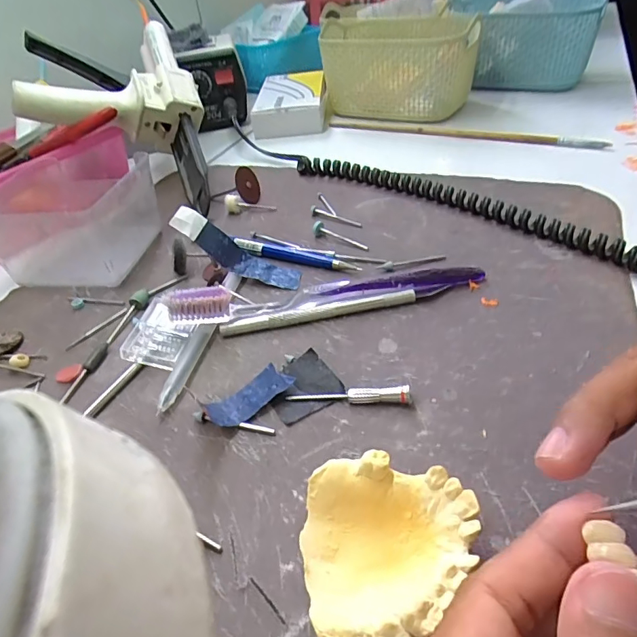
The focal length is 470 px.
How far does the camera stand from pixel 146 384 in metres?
0.252

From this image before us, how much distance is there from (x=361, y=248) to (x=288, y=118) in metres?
0.254

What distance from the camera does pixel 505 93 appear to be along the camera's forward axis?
55.6 centimetres

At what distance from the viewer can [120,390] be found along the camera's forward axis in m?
0.251

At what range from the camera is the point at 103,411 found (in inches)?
9.51

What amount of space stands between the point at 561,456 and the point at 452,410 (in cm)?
8.7

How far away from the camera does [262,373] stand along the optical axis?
0.245 meters

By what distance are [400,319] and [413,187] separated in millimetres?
155

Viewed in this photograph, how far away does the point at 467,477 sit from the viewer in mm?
196

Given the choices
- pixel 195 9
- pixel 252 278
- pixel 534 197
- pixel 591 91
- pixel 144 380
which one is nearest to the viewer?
pixel 144 380

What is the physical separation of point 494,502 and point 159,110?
0.391 m

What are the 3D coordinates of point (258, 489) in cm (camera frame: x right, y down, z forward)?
(-2.5, 7.2, 20.1)

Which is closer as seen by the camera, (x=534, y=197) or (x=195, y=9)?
(x=534, y=197)

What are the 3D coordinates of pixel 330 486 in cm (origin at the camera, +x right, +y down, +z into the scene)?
(0.4, 6.2, 17.9)

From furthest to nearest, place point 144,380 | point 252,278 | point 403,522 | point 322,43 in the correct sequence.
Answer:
point 322,43
point 252,278
point 144,380
point 403,522

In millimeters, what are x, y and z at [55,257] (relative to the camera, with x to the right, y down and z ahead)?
(-173, -40, 307)

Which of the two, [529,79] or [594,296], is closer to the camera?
[594,296]

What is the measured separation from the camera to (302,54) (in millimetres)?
628

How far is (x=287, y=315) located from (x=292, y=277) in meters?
0.045

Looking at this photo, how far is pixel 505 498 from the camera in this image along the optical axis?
7.44 inches

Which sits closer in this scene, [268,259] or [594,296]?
[594,296]

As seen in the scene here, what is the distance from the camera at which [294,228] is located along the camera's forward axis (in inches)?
14.23

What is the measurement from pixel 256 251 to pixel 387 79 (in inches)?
11.31
